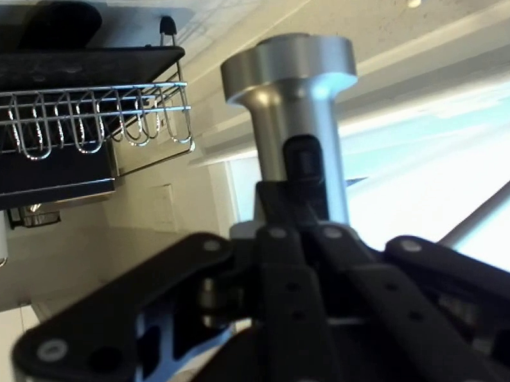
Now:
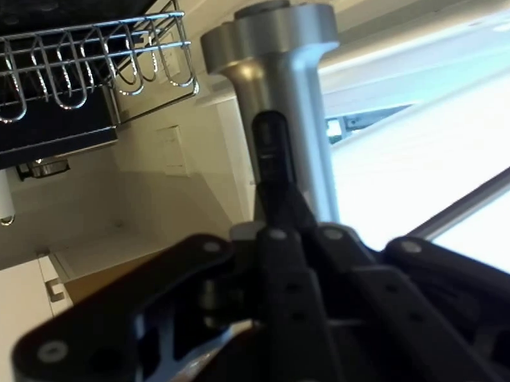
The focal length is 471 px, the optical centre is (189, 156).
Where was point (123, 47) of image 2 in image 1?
[132, 107]
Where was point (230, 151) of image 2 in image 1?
[217, 210]
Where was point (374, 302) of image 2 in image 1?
on the gripper
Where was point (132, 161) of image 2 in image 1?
[122, 217]
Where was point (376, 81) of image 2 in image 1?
[346, 154]
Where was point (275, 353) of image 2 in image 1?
on the gripper
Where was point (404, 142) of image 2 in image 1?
[369, 208]
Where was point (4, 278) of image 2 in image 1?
out of view
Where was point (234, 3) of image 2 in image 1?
hidden
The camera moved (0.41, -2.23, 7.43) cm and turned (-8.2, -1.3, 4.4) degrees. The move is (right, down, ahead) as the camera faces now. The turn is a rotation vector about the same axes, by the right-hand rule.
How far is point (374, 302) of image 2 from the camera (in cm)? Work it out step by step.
Same point in image 1: it moves with the camera, so can't triangulate
Estimated depth: about 9.1 cm
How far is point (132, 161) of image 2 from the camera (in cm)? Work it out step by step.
Same point in image 1: (122, 217)
Lens distortion: small
Without the rotation = (122, 217) rotated by (8.2, 1.3, -4.4) degrees = (136, 154)
Parallax in y = 154 - 161 = -7 px, too small to triangulate
Estimated depth: about 136.6 cm
